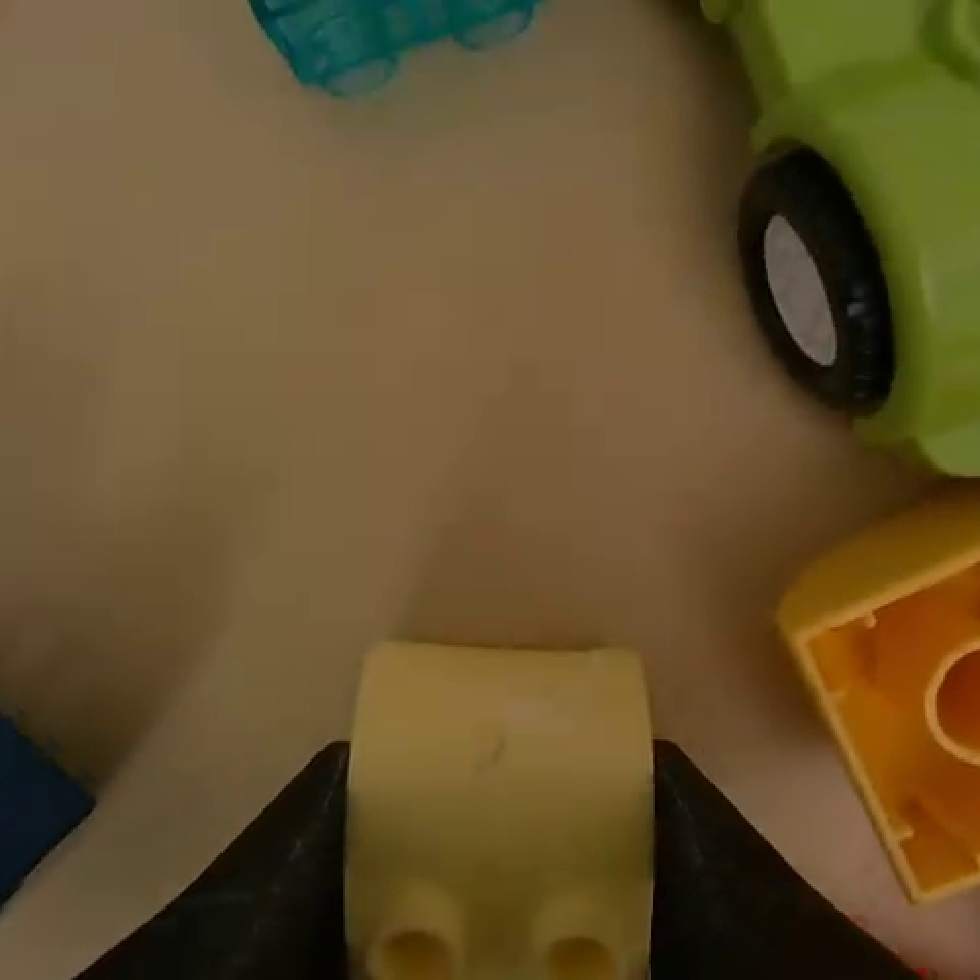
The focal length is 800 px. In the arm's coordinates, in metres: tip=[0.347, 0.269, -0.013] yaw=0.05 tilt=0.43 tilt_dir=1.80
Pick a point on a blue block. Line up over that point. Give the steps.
Blue block: at (344, 45)
Going straight down, the gripper lands at: (495, 787)
Error right in the image ~ -0.016 m
Error up in the image ~ 0.086 m
Image right, in the arm's axes = (cos(yaw), sin(yaw)) = (cos(0.05), sin(0.05)) = (0.999, 0.050)
Image up, in the arm's axes = (-sin(yaw), cos(yaw)) = (-0.050, 0.999)
Move = error right * image right + error up * image up = -0.016 * (0.999, 0.050) + 0.086 * (-0.050, 0.999) = (-0.020, 0.085) m
New position = tip + move = (0.347, 0.269) + (-0.020, 0.085) = (0.327, 0.354) m
Distance to move = sqrt((-0.020)**2 + 0.085**2) = 0.087 m
Already lined up (within 0.02 m)? 0.087 >= 0.02, so no
